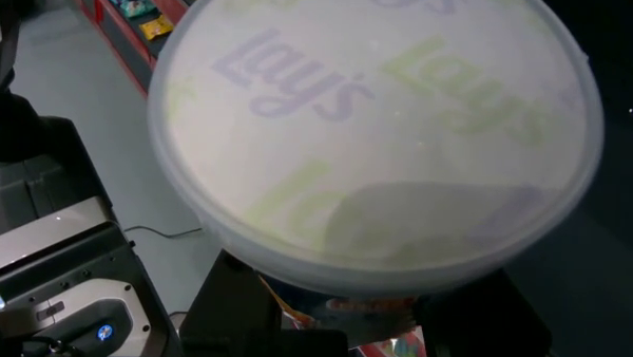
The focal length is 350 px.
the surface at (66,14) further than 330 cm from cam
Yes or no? No.
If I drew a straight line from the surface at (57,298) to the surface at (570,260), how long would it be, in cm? 55.1 cm.
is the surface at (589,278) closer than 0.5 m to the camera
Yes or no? Yes.
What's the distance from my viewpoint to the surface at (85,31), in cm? 205.3 cm.
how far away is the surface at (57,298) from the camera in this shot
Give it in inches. 16.5 in.
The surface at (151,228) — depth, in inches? 53.6 in.
